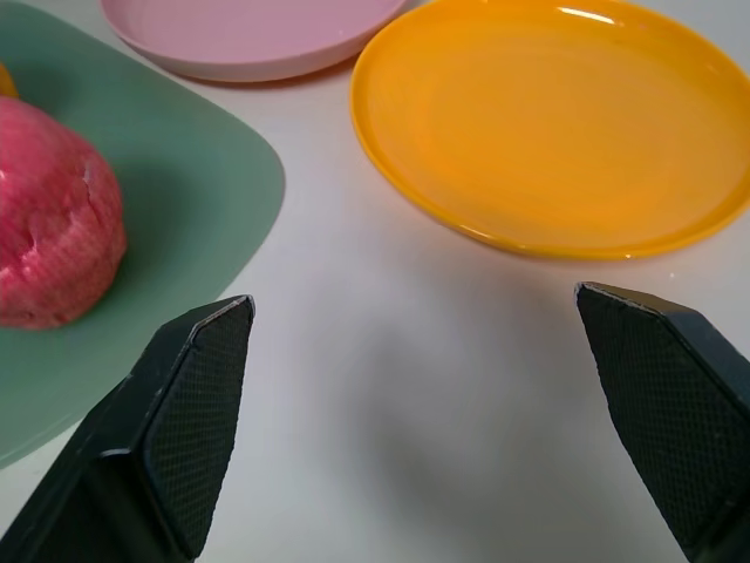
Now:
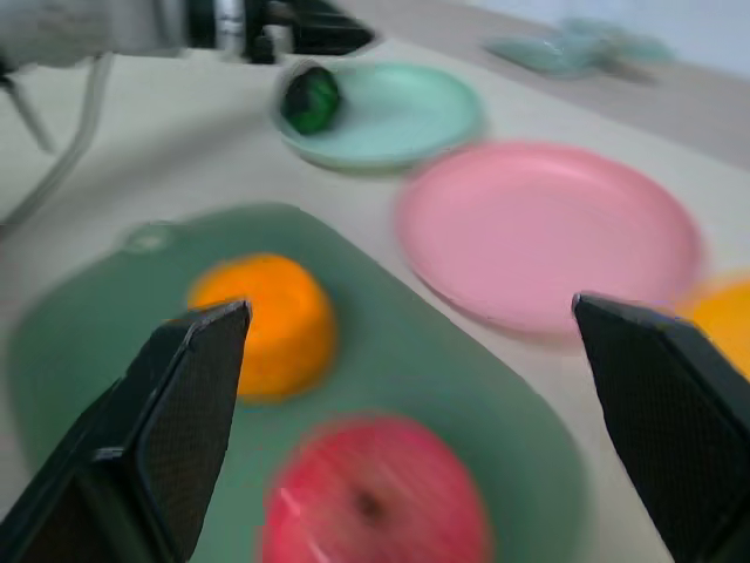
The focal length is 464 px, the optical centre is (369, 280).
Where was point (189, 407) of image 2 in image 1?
on the gripper
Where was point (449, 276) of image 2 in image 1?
[175, 45]
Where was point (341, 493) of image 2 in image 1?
out of view
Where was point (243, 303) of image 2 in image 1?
on the gripper
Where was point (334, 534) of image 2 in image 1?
out of view
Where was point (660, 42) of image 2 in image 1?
out of view
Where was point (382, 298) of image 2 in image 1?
[102, 73]
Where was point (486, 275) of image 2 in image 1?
[214, 40]
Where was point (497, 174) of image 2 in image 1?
out of view
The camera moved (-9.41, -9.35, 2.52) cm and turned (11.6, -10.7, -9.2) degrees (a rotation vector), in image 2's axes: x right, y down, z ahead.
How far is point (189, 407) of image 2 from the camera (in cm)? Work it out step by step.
Same point in image 1: it moves with the camera, so can't triangulate
Depth: about 6.8 cm
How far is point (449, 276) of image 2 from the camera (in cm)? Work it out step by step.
Same point in image 1: (175, 45)
Lens distortion: small
Corrected for the turn = (175, 45) rotated by (-11.6, 10.7, 9.2) degrees = (308, 144)
Shift in x = 308 - 449 = -141 px
Pixels from centre = 308 - 369 = -61 px
Depth = (focal length * move right - pixels from centre * move ahead) / shift = (464 * (-9.41) - (-61) * 2.52) / (-141) = (-4366.24 - (-153.72)) / (-141) = -4212.52 / (-141) = 29.9 cm
